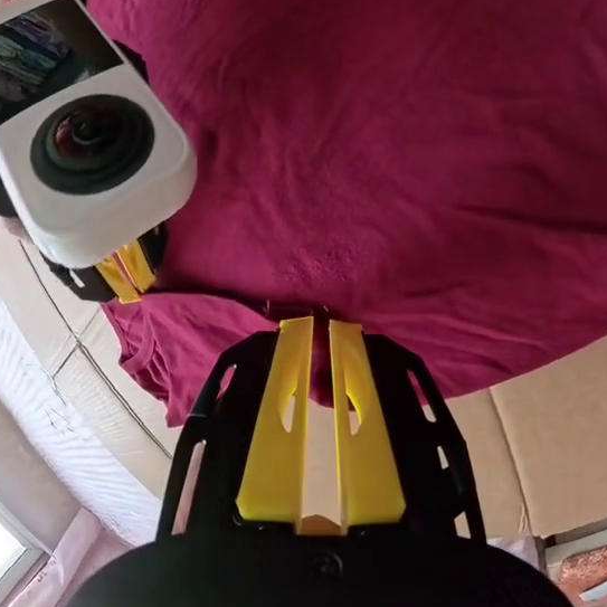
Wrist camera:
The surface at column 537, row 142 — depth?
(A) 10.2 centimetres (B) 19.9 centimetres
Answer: B
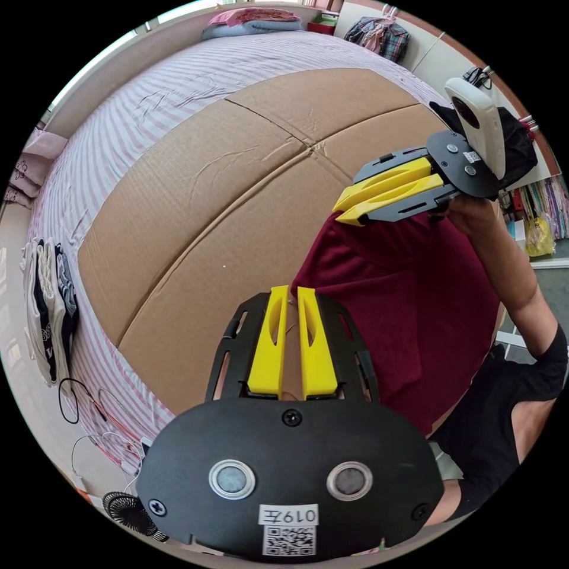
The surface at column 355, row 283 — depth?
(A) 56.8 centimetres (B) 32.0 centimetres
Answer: B
